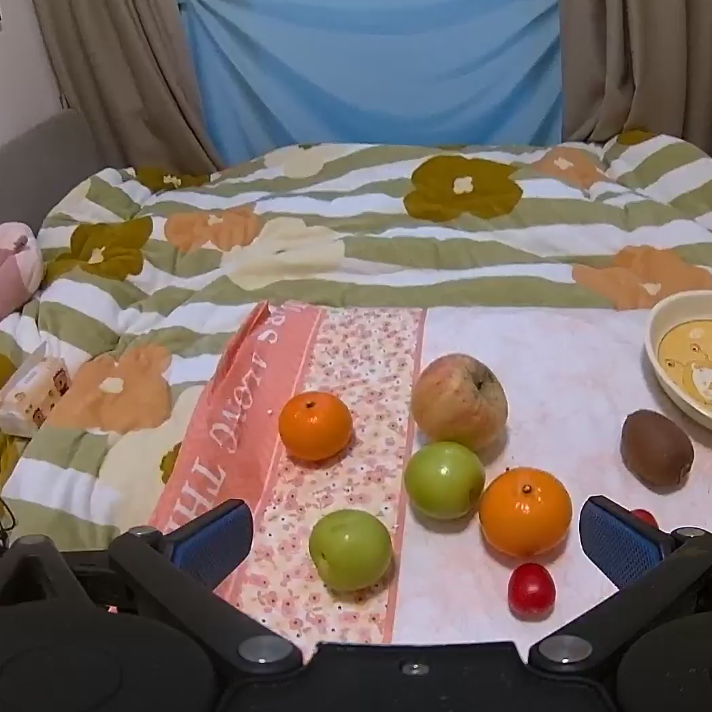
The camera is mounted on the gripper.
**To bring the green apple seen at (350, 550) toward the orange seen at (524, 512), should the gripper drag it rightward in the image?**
yes

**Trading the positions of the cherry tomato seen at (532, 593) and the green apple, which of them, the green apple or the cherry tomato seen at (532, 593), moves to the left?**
the cherry tomato

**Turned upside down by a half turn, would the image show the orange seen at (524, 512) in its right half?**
no

